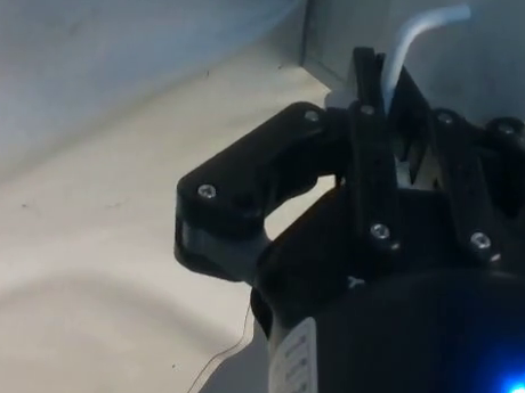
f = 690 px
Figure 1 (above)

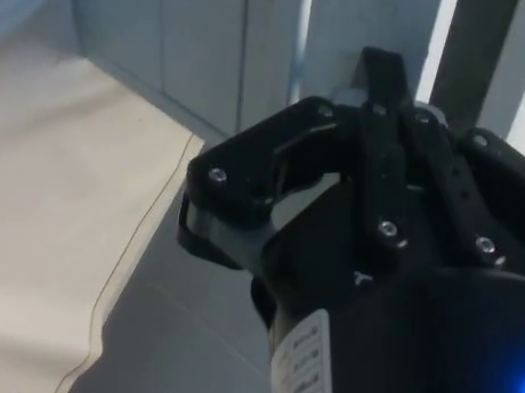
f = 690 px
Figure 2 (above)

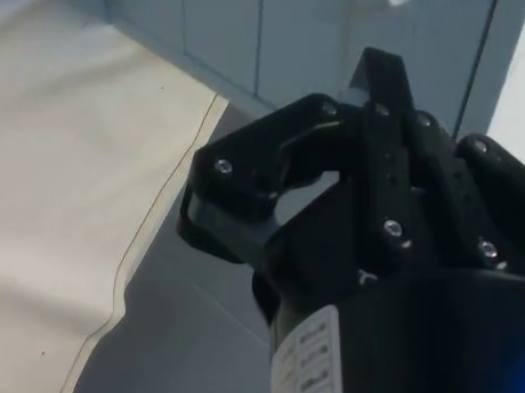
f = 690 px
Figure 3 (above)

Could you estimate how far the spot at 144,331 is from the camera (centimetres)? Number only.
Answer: 162.4
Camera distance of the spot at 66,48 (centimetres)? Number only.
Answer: 56.8
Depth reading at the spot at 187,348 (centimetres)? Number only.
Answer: 153.6
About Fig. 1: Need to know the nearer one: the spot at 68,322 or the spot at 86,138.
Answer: spot at 86,138
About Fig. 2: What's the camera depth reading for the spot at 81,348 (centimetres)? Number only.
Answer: 73.6
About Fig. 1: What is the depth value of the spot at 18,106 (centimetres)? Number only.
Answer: 46.4
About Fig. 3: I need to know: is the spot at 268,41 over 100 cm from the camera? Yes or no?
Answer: No.
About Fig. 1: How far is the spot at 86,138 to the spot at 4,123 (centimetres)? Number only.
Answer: 6.2
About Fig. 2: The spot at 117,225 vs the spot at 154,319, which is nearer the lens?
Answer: spot at 117,225
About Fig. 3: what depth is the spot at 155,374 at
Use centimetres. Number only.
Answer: 160.7
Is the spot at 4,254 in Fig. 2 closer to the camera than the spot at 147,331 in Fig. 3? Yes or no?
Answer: Yes.
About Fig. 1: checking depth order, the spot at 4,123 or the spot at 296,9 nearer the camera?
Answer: spot at 4,123
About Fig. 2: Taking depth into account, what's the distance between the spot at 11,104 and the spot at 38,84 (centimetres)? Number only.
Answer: 2.5
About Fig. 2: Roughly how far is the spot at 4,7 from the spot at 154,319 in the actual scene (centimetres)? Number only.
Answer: 112.3
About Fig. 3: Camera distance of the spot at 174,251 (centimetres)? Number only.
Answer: 154.4
